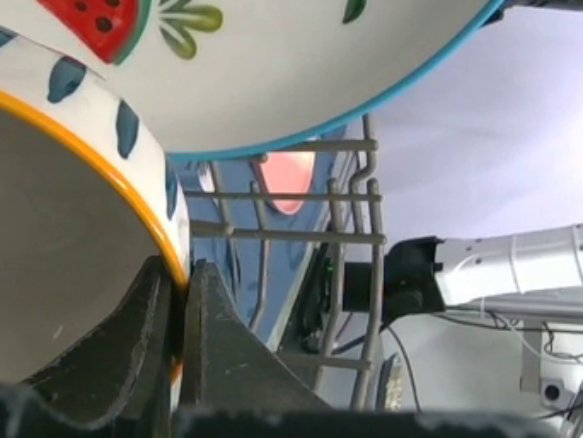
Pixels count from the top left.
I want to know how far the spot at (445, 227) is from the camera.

Around 43.7 in

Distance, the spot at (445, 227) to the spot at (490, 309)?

Around 6.1 in

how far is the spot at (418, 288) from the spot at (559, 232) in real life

Around 6.2 in

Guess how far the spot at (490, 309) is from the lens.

Around 44.5 in

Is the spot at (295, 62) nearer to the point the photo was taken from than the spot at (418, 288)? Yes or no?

Yes

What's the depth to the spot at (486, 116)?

Around 38.7 in

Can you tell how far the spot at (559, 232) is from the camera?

Around 29.1 in

